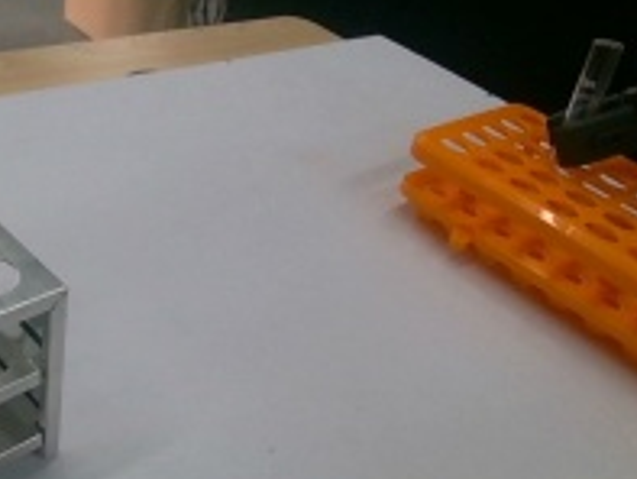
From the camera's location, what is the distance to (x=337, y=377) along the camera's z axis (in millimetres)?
301

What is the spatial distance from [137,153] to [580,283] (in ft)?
0.822

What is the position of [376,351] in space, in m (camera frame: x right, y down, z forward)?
(0.026, 0.051, 0.321)

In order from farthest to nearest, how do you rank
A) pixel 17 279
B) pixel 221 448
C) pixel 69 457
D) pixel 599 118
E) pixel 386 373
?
pixel 599 118, pixel 386 373, pixel 221 448, pixel 69 457, pixel 17 279

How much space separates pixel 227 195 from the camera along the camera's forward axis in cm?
39.4

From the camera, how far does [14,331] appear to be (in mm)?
209

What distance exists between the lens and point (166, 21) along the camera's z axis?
193.6cm

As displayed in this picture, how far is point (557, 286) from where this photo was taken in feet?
1.207

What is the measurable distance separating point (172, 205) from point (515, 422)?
200 mm

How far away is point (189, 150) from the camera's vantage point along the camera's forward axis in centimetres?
42.4

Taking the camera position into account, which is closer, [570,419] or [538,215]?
[570,419]

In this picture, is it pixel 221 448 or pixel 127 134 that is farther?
pixel 127 134

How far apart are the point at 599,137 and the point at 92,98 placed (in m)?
0.300

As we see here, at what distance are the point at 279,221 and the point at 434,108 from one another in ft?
0.772

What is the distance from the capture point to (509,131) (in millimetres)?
444

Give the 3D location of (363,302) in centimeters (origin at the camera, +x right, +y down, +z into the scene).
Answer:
(2.1, 3.1, 34.8)

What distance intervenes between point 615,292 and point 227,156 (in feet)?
0.740

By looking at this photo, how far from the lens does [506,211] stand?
1.227 ft

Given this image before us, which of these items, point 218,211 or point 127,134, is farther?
point 127,134

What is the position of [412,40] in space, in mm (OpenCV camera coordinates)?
(177, -385, 1431)

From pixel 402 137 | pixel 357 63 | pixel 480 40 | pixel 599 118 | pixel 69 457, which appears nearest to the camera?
pixel 69 457

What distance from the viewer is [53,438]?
22.2 centimetres

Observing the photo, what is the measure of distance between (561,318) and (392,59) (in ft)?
1.094
